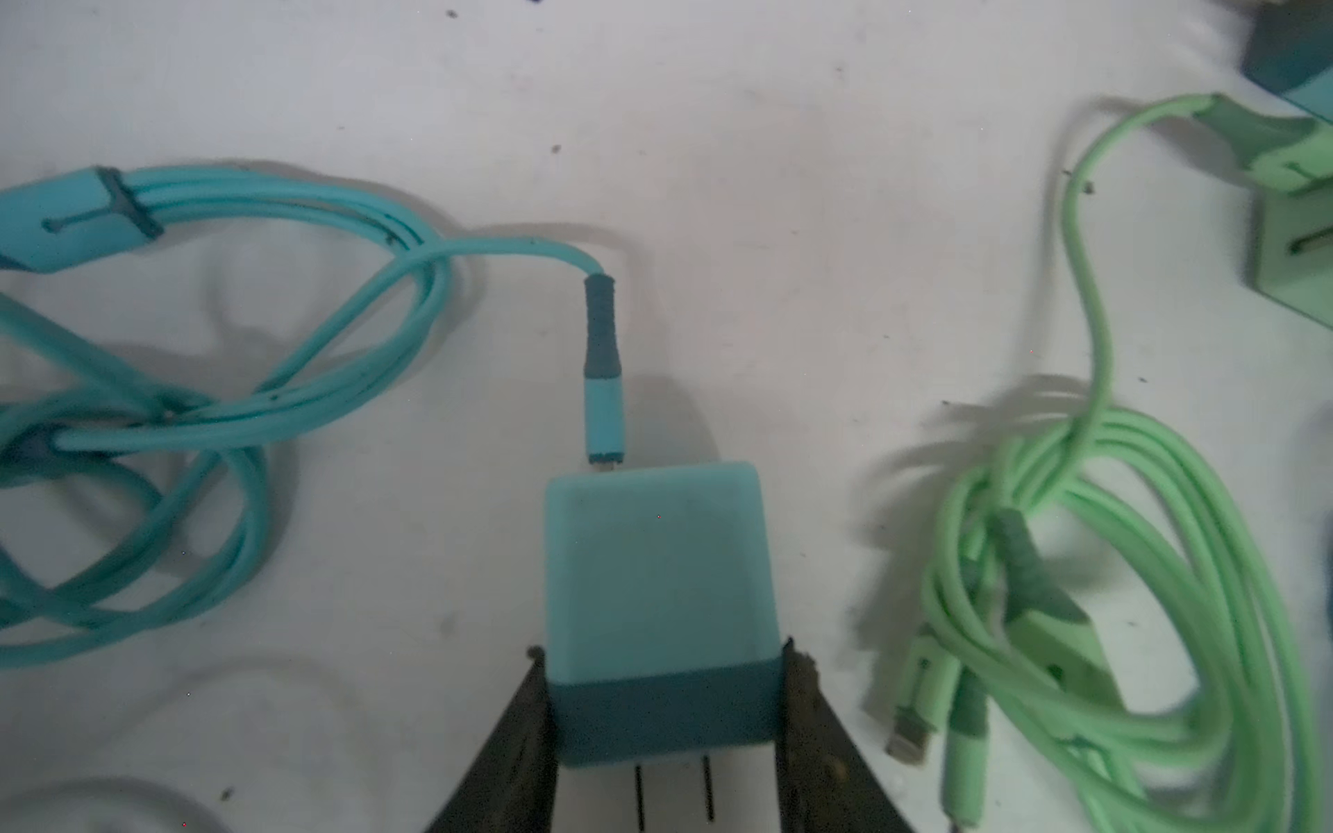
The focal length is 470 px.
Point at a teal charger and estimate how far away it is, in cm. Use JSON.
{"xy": [664, 643], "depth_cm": 7.8}
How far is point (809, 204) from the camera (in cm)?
11.4
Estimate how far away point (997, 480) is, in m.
0.097
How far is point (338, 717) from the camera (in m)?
0.091
